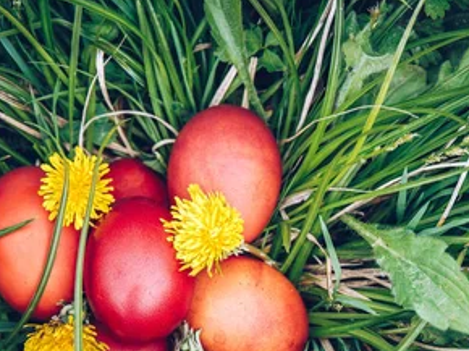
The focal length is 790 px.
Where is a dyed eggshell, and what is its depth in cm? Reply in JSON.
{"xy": [25, 245], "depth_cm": 29.5}
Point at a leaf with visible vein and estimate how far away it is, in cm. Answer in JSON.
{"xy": [426, 279], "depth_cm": 30.7}
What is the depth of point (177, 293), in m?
0.295
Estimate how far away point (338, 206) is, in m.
0.328
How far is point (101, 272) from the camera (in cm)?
29.2
